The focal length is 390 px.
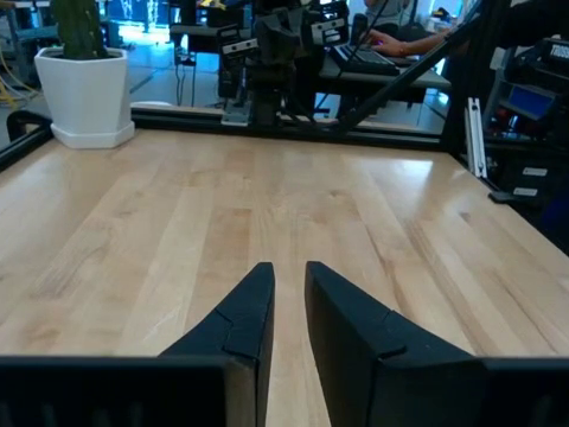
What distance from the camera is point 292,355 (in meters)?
0.296

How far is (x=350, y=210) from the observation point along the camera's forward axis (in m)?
0.517

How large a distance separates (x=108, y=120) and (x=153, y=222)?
26.1 cm

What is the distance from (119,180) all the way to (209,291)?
263mm

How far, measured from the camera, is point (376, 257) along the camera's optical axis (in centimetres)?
42.5

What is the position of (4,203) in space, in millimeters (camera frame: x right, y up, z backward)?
(-339, 12, -437)

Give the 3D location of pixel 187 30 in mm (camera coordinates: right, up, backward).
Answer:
(-281, 531, -1095)

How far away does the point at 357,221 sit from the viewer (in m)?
0.493

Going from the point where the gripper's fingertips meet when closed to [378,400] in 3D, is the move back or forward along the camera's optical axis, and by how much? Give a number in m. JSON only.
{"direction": "back", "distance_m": 0.050}

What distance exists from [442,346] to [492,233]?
49.8 cm

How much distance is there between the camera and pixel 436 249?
45.3 centimetres

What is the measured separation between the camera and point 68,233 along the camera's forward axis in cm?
40.0

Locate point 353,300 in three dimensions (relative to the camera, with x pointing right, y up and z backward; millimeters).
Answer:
(14, -18, -80)

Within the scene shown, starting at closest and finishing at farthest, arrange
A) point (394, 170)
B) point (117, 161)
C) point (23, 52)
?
point (117, 161) → point (394, 170) → point (23, 52)

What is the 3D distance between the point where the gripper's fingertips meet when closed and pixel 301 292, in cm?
25.8

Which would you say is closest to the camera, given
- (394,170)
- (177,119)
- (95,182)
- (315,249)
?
(315,249)

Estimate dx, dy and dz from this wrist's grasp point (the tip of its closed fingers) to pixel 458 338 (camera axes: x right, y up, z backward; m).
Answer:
(0.144, -0.086, -0.223)

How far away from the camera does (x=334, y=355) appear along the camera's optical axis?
3.12 inches

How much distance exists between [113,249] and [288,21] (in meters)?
0.372

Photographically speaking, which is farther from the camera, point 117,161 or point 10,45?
point 10,45

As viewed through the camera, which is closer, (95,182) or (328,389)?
(328,389)

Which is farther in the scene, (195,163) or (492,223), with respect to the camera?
(195,163)

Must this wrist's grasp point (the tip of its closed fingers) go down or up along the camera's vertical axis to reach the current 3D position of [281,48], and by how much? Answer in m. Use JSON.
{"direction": "up", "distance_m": 0.240}

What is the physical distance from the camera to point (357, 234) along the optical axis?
0.464 meters

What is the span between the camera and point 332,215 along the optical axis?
1.636ft

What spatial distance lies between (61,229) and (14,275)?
8.2 centimetres

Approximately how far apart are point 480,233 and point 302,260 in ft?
0.808
